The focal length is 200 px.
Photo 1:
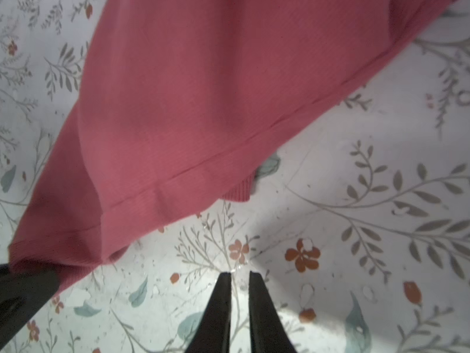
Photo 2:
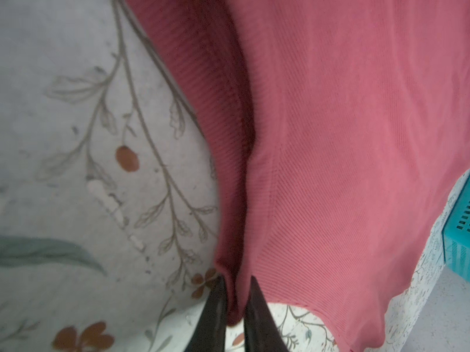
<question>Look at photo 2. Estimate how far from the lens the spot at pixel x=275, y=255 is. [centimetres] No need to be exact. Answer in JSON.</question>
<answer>{"value_cm": 11}</answer>
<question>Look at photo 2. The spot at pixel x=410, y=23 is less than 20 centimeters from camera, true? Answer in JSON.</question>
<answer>{"value": true}</answer>
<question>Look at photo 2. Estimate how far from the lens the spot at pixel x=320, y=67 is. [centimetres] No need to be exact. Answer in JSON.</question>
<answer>{"value_cm": 9}</answer>
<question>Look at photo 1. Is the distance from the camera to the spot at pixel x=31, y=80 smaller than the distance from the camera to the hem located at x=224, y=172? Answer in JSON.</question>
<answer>{"value": false}</answer>
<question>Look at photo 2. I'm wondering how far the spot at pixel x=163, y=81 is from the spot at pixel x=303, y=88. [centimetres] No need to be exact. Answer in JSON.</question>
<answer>{"value_cm": 6}</answer>
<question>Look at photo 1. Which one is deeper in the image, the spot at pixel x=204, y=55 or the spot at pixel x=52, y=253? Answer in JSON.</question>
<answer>{"value": "spot at pixel x=52, y=253"}</answer>
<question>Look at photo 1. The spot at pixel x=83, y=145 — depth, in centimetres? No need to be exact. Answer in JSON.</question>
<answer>{"value_cm": 11}</answer>
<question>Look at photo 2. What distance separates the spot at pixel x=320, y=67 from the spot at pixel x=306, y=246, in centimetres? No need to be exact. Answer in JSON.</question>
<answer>{"value_cm": 9}</answer>
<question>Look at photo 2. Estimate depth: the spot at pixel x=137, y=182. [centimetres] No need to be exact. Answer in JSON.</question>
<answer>{"value_cm": 7}</answer>
